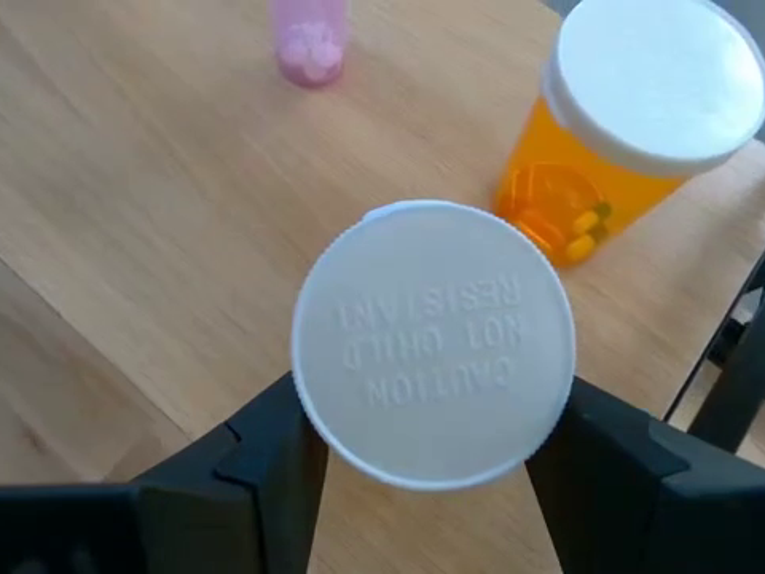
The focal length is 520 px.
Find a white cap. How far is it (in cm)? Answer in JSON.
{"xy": [435, 342], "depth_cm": 8.0}
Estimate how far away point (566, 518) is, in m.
0.081
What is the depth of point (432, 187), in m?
0.167
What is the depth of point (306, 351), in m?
0.080
